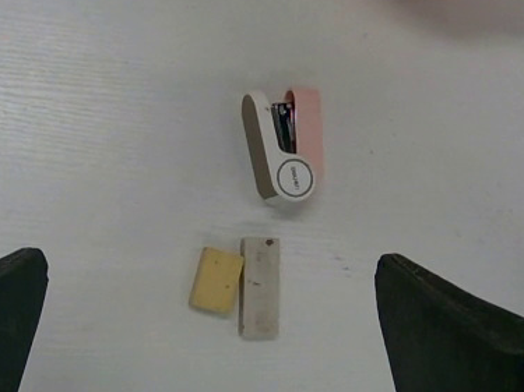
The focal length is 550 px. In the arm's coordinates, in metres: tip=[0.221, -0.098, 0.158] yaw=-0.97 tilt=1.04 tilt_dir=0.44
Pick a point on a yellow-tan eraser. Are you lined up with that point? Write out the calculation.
Yellow-tan eraser: at (215, 282)
Going straight down, the gripper lands at: (143, 266)
Error right in the image ≈ 0.037 m
Error up in the image ≈ -0.008 m
Image right, in the arm's axes = (cos(yaw), sin(yaw)) = (cos(-0.97), sin(-0.97)) = (0.565, -0.825)
Image up, in the arm's axes = (-sin(yaw), cos(yaw)) = (0.825, 0.565)
Move = error right * image right + error up * image up = 0.037 * (0.565, -0.825) + (-0.008) * (0.825, 0.565) = (0.014, -0.035) m
Goal = tip + move = (0.221, -0.098) + (0.014, -0.035) = (0.235, -0.133) m
Distance to move = sqrt(0.014^2 + (-0.035)^2) = 0.038 m
Lined up (within 0.02 m)? 0.038 >= 0.02, so no
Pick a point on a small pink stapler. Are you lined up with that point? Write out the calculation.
Small pink stapler: at (284, 131)
Going straight down, the gripper lands at: (143, 266)
Error right in the image ≈ 0.071 m
Error up in the image ≈ 0.074 m
Image right, in the arm's axes = (cos(yaw), sin(yaw)) = (cos(-0.97), sin(-0.97)) = (0.565, -0.825)
Image up, in the arm's axes = (-sin(yaw), cos(yaw)) = (0.825, 0.565)
Move = error right * image right + error up * image up = 0.071 * (0.565, -0.825) + 0.074 * (0.825, 0.565) = (0.101, -0.017) m
Goal = tip + move = (0.221, -0.098) + (0.101, -0.017) = (0.322, -0.115) m
Distance to move = sqrt(0.101^2 + (-0.017)^2) = 0.102 m
Lined up (within 0.02 m)? 0.102 >= 0.02, so no
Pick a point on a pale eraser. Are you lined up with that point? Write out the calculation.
Pale eraser: at (259, 295)
Going straight down, the gripper lands at: (143, 266)
Error right in the image ≈ 0.061 m
Error up in the image ≈ -0.015 m
Image right, in the arm's axes = (cos(yaw), sin(yaw)) = (cos(-0.97), sin(-0.97)) = (0.565, -0.825)
Image up, in the arm's axes = (-sin(yaw), cos(yaw)) = (0.825, 0.565)
Move = error right * image right + error up * image up = 0.061 * (0.565, -0.825) + (-0.015) * (0.825, 0.565) = (0.022, -0.059) m
Goal = tip + move = (0.221, -0.098) + (0.022, -0.059) = (0.243, -0.157) m
Distance to move = sqrt(0.022^2 + (-0.059)^2) = 0.063 m
Lined up (within 0.02 m)? 0.063 >= 0.02, so no
